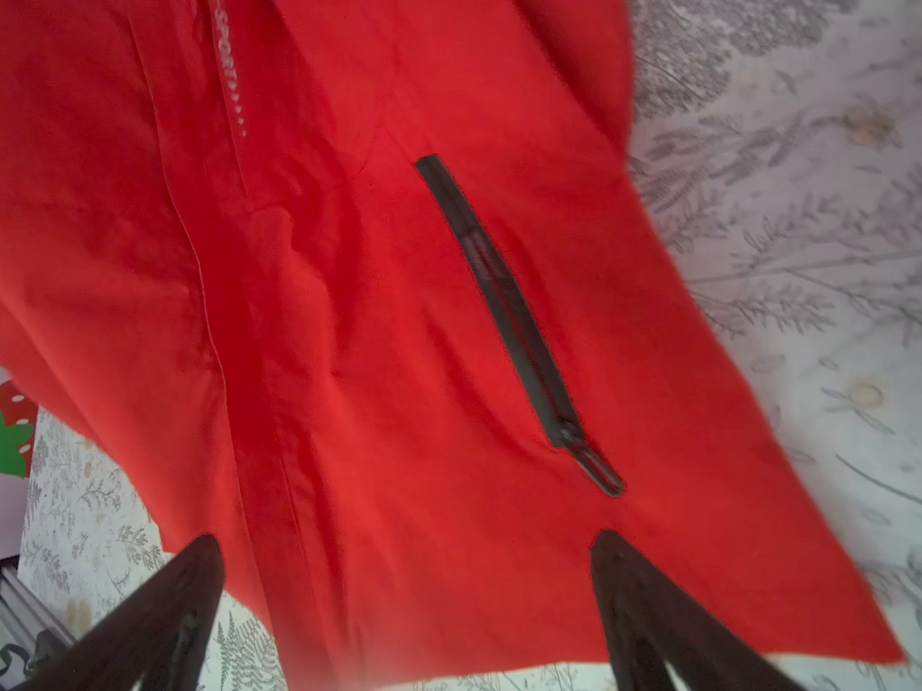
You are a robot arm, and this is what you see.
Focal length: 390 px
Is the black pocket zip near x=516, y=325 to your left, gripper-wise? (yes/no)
no

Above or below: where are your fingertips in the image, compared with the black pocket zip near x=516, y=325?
The fingertips appear below the black pocket zip near x=516, y=325 in the image.

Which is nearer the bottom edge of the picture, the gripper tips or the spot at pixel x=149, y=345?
The gripper tips are closer to the bottom edge than the spot at pixel x=149, y=345.

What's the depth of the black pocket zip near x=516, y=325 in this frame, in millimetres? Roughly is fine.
It's 185 mm away.

